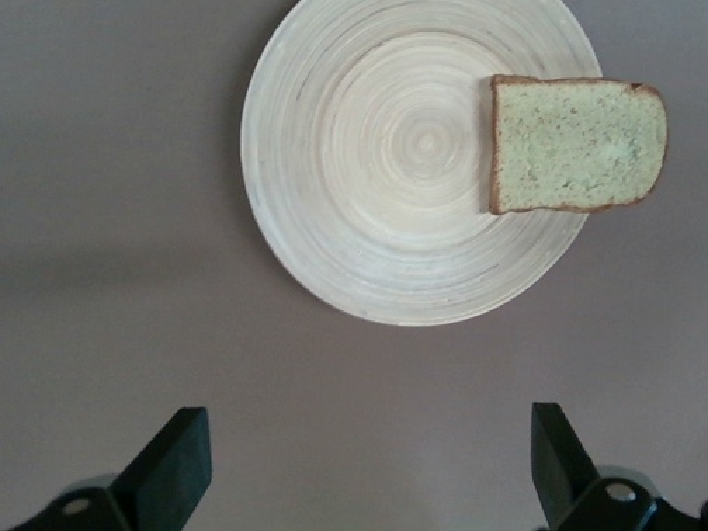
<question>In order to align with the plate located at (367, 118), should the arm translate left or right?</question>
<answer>For the plate, it's left.</answer>
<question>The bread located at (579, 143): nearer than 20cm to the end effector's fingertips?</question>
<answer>No</answer>
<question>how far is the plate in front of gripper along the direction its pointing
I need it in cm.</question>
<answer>Around 28.0cm to go.</answer>
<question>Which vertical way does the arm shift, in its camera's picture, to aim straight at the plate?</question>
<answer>Nudge it up.</answer>
